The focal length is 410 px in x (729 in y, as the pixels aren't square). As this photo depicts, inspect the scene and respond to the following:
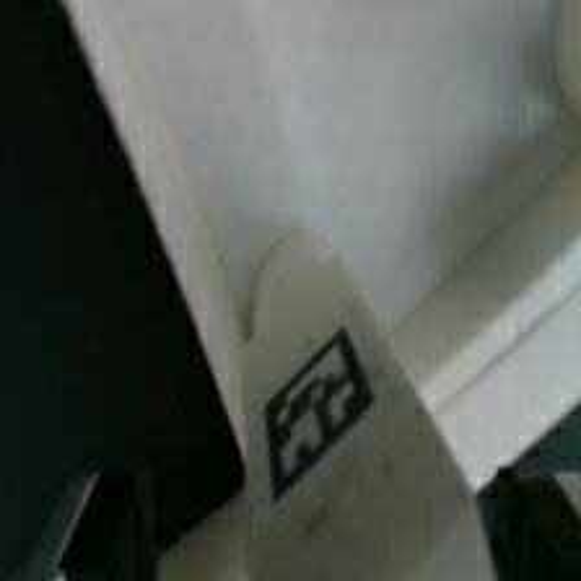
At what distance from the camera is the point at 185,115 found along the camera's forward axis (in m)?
0.128

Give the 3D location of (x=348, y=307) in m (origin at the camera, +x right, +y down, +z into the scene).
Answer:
(0.013, 0.003, 0.094)

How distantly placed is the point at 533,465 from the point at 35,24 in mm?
197

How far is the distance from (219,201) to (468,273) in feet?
0.286

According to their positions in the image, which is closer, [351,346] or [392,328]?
[351,346]

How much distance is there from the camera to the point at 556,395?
12.9cm

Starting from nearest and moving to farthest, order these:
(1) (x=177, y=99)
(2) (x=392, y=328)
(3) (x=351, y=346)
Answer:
(3) (x=351, y=346), (1) (x=177, y=99), (2) (x=392, y=328)

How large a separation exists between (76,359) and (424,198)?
0.122 m

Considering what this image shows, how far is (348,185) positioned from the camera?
5.45 inches

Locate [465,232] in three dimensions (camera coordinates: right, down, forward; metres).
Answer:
(0.061, -0.011, 0.146)

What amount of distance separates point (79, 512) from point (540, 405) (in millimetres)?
128

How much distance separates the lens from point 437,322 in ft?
0.451

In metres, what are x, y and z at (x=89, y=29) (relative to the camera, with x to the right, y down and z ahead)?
(-0.048, -0.034, 0.097)

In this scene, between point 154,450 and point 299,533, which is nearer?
point 299,533

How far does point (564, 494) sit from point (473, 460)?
2.23 inches

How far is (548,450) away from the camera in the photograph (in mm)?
167

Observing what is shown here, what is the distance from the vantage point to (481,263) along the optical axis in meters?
0.144

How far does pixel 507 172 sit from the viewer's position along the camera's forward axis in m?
0.144

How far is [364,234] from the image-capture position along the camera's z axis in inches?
5.59

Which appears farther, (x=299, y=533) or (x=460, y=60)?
(x=460, y=60)

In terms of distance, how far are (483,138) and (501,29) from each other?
0.020m

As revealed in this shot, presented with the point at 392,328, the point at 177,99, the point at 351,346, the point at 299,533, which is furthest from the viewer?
the point at 392,328

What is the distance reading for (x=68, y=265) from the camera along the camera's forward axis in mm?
132
